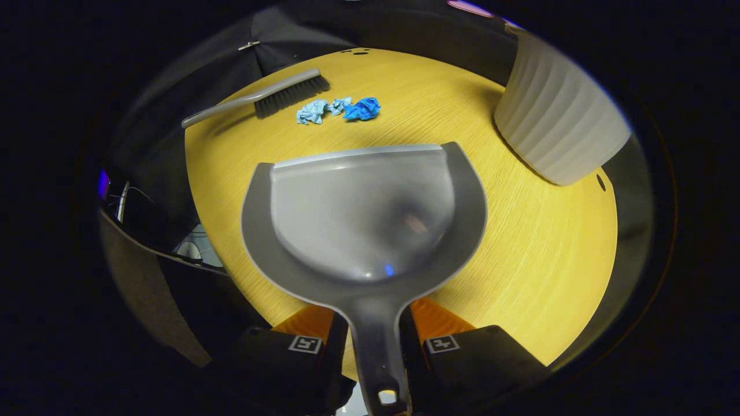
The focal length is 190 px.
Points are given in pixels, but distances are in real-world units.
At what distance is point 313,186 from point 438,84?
1.138ft

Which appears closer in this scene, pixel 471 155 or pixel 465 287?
pixel 465 287

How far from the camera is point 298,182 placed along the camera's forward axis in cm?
18.0

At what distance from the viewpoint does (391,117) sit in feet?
0.734

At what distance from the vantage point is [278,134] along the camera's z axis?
224 millimetres

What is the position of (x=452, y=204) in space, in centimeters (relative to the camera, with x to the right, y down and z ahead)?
(7.9, -0.9, 16.6)

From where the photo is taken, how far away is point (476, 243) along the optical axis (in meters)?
0.125

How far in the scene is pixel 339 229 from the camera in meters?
0.164

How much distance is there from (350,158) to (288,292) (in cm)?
14.8

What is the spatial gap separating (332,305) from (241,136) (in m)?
0.321

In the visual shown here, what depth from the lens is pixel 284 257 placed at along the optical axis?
0.483 feet

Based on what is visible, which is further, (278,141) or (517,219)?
(278,141)

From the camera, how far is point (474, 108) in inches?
9.32

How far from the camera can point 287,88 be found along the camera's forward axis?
232mm

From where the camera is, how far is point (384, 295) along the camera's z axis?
0.414 feet

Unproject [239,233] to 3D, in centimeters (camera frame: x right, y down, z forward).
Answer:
(-14.6, 2.6, 16.7)

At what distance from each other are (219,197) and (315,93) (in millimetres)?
260

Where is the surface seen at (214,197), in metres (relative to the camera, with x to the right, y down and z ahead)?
(-0.218, -0.023, 0.188)

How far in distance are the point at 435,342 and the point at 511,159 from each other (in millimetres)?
257

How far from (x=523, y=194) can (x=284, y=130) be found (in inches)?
13.45
